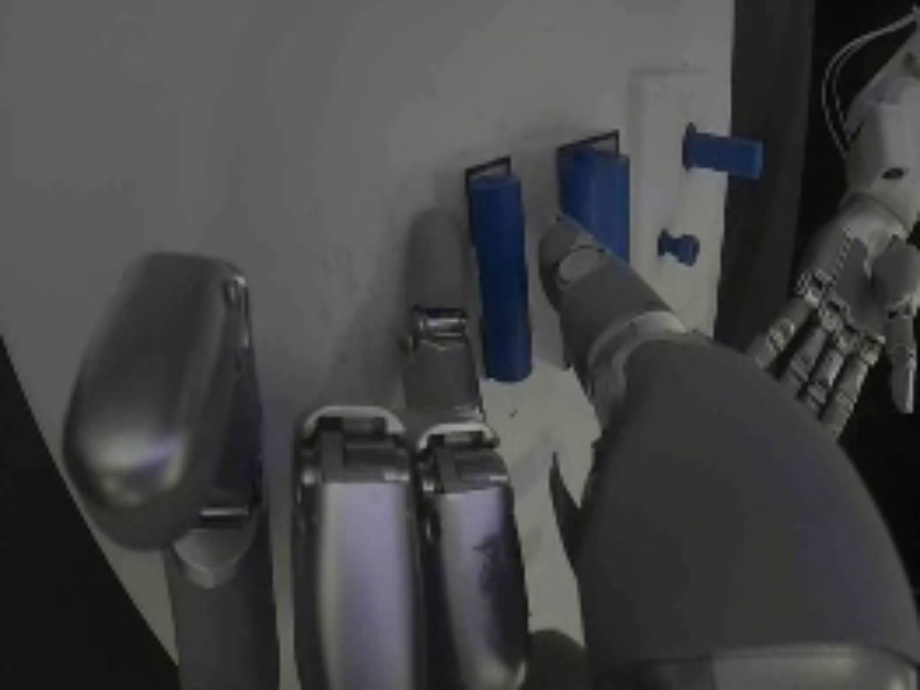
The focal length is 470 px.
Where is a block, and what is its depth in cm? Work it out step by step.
Pixel: (585, 190)
Edges: (561, 197), (627, 197)
Size in the image = 627 - 561 = 66 px
Actual size ≈ 2.5 cm
Depth = focal length * actual size / size in the image = 470 * 2.5 / 66 = 17.8 cm
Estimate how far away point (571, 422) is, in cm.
23.6
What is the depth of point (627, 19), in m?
0.201
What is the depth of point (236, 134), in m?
0.094
